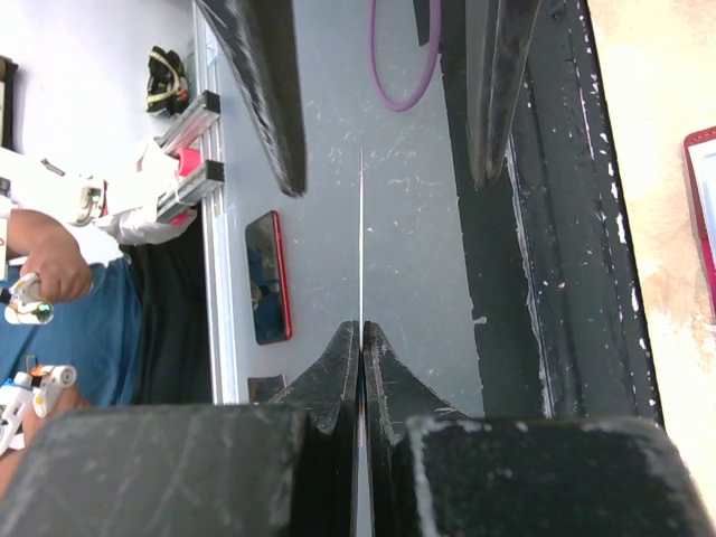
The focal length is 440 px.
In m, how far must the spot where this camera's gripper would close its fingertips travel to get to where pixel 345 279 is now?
0.292

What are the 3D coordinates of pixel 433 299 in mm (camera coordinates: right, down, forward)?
(54, 19, 358)

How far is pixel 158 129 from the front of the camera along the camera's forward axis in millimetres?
2331

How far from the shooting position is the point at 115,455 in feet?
0.103

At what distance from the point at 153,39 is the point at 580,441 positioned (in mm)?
2909

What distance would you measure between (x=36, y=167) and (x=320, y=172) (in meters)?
0.602

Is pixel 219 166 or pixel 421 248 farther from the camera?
pixel 219 166

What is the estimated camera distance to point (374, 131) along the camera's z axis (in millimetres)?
412

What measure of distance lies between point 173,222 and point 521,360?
0.710 metres

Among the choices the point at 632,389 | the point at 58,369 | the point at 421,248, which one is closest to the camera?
the point at 632,389

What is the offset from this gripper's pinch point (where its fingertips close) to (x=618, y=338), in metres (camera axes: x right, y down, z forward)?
(0.151, 0.020, 0.111)

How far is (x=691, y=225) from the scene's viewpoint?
0.236 meters

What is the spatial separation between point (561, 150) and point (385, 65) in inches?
7.64

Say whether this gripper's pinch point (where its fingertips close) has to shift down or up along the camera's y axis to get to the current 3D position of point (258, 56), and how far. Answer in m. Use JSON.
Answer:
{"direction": "up", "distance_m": 0.066}

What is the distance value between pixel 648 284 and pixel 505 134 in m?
0.200

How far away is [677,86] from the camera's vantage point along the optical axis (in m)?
0.242

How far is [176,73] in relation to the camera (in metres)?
2.250

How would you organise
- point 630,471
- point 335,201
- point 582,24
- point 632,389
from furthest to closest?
point 335,201 > point 582,24 > point 632,389 > point 630,471

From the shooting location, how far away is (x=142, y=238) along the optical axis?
0.868 metres

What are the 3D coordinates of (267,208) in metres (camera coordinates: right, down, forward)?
(-0.124, -0.084, 0.552)

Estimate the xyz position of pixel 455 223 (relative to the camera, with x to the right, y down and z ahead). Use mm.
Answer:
(69, -41, 343)

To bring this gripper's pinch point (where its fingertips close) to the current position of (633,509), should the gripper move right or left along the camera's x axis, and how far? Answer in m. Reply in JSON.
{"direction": "right", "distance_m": 0.019}

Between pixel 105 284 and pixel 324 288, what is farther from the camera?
pixel 105 284

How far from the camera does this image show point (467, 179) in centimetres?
33.6

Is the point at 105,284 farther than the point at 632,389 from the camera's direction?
Yes

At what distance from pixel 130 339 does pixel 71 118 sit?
5.566 ft

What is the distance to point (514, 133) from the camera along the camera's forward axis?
31.1cm
